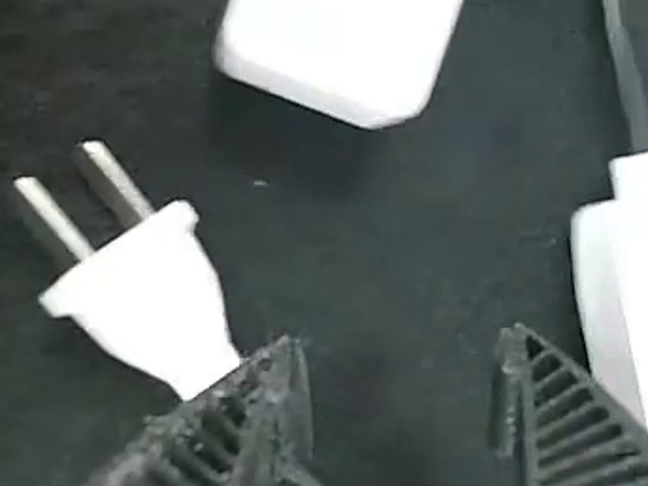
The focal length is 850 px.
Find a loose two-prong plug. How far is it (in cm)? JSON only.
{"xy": [144, 298], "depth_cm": 13.0}
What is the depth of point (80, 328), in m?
0.135
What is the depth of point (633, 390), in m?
0.146
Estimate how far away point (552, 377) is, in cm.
11.0
